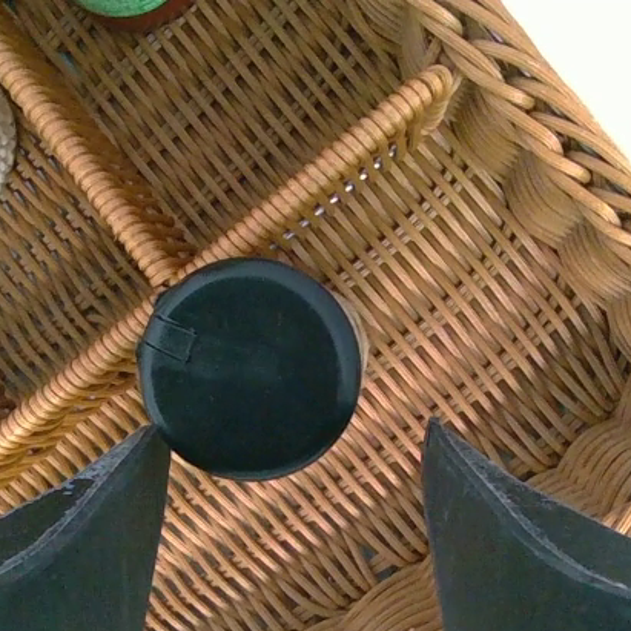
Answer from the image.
[request] Before I pick it up, is the black cap at [247, 353] wider than 96 mm? Reply YES or NO.
[reply] NO
[request] Find which of the black cap at [247, 353] and the brown wicker tray lies farther from the camera. Tell me briefly.
[reply] The brown wicker tray is the farther one.
